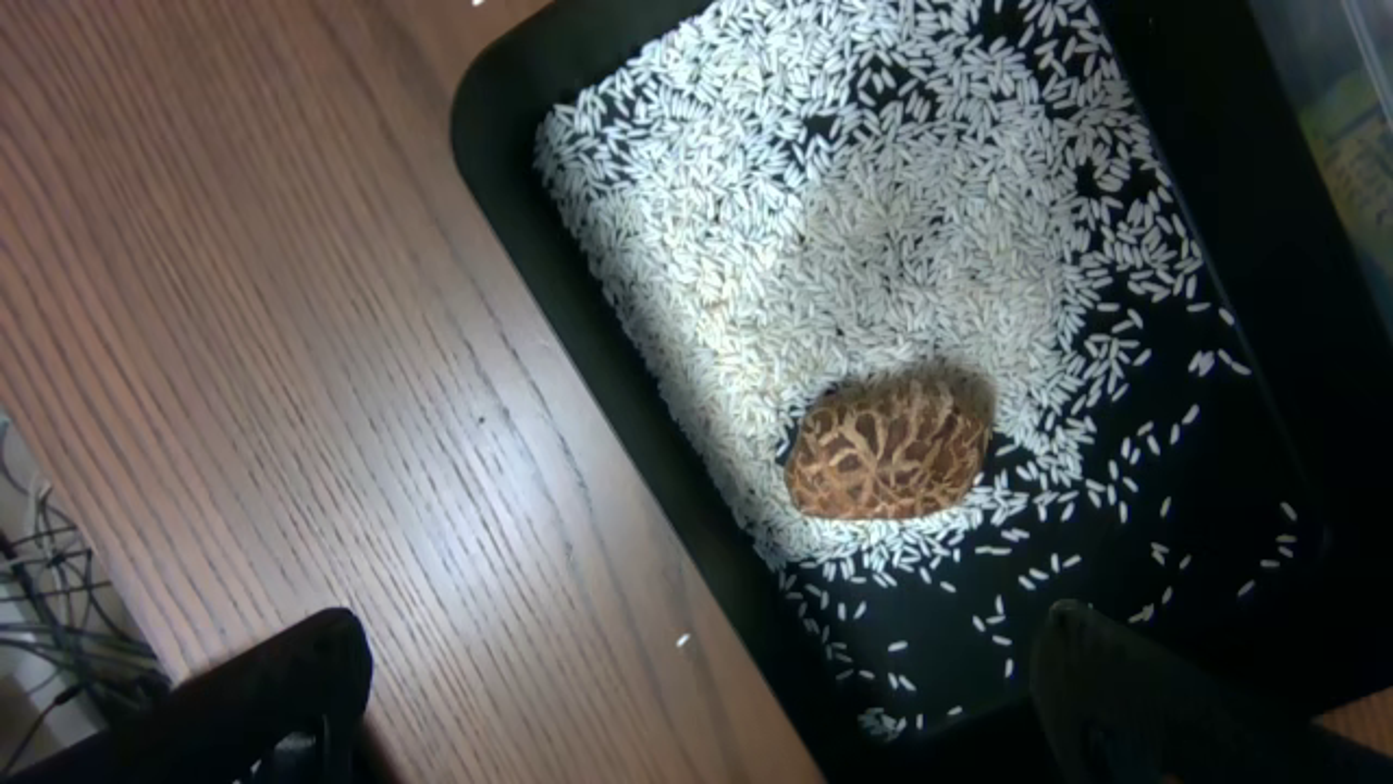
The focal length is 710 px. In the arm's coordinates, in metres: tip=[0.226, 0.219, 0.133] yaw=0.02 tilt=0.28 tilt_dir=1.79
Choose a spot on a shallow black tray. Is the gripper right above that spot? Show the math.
Shallow black tray: pixel (1298, 650)
Going straight down, the gripper lands at: (723, 421)
Offset right in the image ≈ 0.185 m
Offset up in the image ≈ -0.067 m
Image right, in the arm's axes = (cos(yaw), sin(yaw)) = (cos(0.02), sin(0.02)) = (1.000, 0.020)
Image up, in the arm's axes = (-sin(yaw), cos(yaw)) = (-0.020, 1.000)
Move = offset right · image right + offset up · image up = 0.185 · (1.000, 0.020) + (-0.067) · (-0.020, 1.000) = (0.186, -0.063) m
Goal = tip + move = (0.226, 0.219) + (0.186, -0.063) = (0.412, 0.156) m
Length of the move = √(0.186² + (-0.063)²) = 0.196 m
Lined up (within 0.02 m)? 0.196 ≥ 0.02, so no
